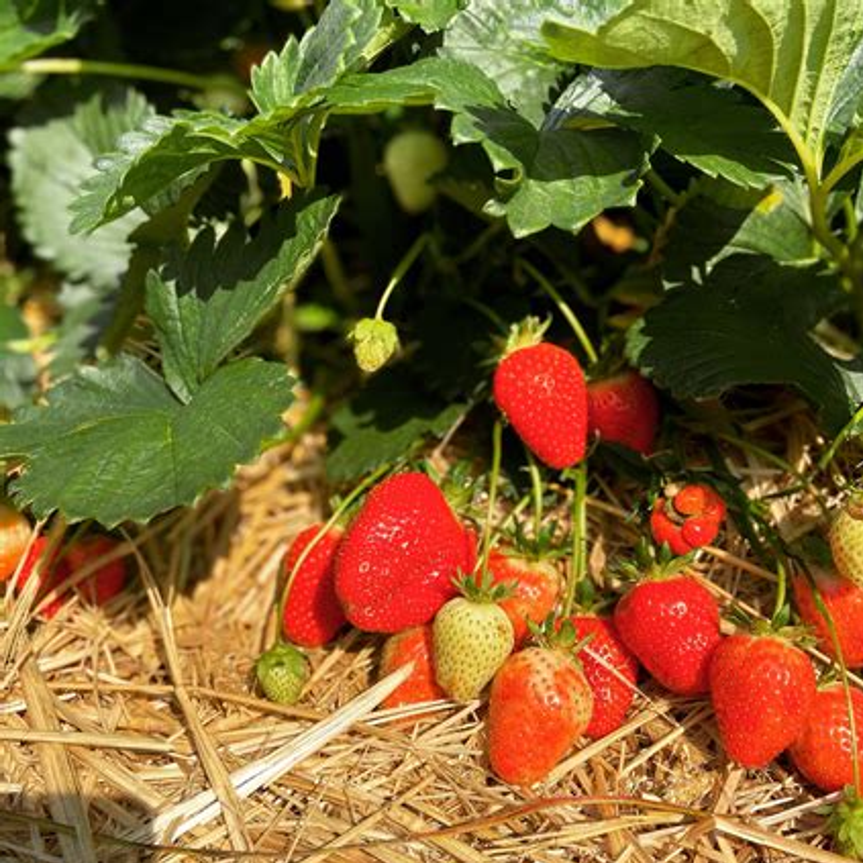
1. distance camera the unripe green strawberry at column 470, row 645
No need to be exact.
56 centimeters
2. How far is the serrated green leaf at column 743, row 333 from me, looking through this camera? No need to be exact.
58 centimeters
3. Could you estimate how far the spot at column 470, row 25 is from the camera? No need to be exact.
56 centimeters
4. Is the plant stem at column 125, row 72 less than 90 centimeters from the camera? True or false?
True
5. Please report the distance between the lens and the ripe red strawberry at column 400, row 555. No need to be exact.
57 centimeters
6. Say how far the ripe red strawberry at column 400, row 555 is from the serrated green leaf at column 743, row 333. No need to be exact.
12 centimeters
7. Compute the depth of the strawberry stalk at column 321, row 537 in camera coordinates. No need to be exact.
60 centimeters
8. Determine whether the strawberry calyx at column 855, row 825 is positioned at a distance of less than 20 centimeters from the camera. True or false?
False
